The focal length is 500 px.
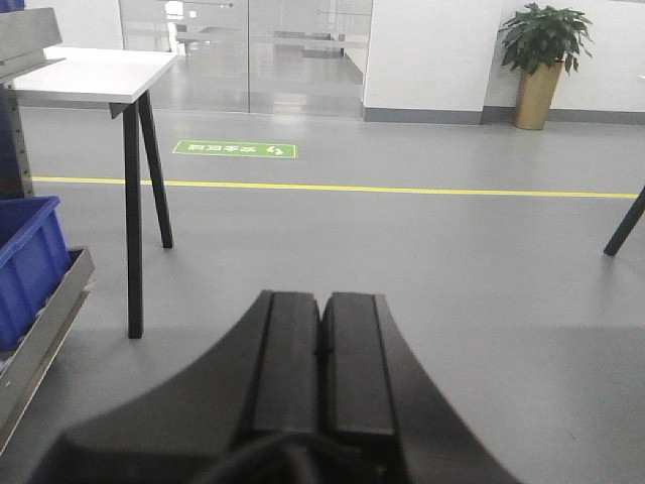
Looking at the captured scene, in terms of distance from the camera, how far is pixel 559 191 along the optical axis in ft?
9.182

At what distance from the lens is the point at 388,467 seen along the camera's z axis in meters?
0.073

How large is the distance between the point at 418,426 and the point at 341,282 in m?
1.771

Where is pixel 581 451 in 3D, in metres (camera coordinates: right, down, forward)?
(0.658, 0.567, 1.220)

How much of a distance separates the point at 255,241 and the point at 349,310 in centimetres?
199.5

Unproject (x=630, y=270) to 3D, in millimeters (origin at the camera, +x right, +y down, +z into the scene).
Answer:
(1294, 211, 2032)

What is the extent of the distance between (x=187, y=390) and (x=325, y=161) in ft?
9.894

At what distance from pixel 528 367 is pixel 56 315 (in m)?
1.273

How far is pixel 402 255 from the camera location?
6.705ft

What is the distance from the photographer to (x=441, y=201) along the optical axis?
2587 mm

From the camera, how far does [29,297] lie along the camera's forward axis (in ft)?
3.065

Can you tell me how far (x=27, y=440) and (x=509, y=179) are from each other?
2.636 m

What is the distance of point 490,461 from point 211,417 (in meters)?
0.040

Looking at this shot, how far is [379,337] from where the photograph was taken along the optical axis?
10.1 centimetres

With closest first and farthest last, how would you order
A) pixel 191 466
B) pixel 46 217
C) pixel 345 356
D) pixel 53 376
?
pixel 191 466 < pixel 345 356 < pixel 46 217 < pixel 53 376

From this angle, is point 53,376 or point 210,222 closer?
point 53,376

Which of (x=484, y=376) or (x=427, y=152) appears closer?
(x=484, y=376)

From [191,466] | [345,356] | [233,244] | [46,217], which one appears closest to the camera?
[191,466]

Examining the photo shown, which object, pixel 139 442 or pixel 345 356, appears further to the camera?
pixel 345 356

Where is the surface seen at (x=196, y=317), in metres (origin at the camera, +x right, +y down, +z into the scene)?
(-0.371, 0.318, 1.612)

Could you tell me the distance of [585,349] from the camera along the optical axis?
1570 mm

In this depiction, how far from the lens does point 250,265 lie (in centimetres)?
191.2

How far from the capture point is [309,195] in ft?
8.466
